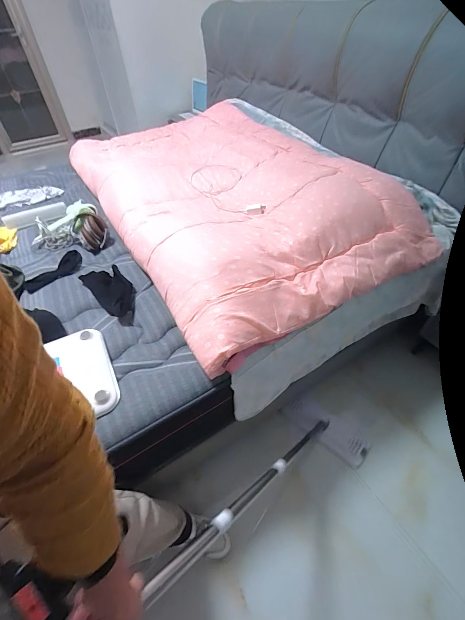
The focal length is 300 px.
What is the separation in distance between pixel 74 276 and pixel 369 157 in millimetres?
1167

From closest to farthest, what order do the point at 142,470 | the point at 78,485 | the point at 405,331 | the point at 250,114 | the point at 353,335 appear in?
the point at 78,485 → the point at 142,470 → the point at 353,335 → the point at 405,331 → the point at 250,114

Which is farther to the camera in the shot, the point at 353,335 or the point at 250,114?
the point at 250,114

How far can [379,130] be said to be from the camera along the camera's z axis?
1.074 m

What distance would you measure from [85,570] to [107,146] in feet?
6.037

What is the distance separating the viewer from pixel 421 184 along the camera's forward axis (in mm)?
1012

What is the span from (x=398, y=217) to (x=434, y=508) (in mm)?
928

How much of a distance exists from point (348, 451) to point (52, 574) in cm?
95.1

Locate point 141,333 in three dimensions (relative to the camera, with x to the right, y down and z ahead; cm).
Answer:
(-25.4, 6.5, 83.6)

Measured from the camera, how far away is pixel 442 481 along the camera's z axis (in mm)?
984

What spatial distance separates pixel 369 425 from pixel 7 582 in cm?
117.1

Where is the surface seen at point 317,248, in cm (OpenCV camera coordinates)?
(23.2, -16.7, 81.6)

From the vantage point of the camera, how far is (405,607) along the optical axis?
83.1 cm

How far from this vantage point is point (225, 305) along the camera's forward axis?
0.705m

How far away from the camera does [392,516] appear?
0.987m

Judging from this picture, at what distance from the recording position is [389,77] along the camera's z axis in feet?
3.257

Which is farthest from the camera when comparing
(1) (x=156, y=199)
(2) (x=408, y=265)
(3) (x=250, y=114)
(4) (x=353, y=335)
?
(3) (x=250, y=114)

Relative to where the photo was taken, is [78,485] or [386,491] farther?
[386,491]

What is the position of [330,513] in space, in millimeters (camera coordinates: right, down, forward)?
(343, 716, 1050)

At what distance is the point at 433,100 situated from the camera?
0.866 meters

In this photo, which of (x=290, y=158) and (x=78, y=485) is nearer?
(x=78, y=485)

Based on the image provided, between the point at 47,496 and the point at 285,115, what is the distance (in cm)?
158.6

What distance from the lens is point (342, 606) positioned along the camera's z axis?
85.6 centimetres
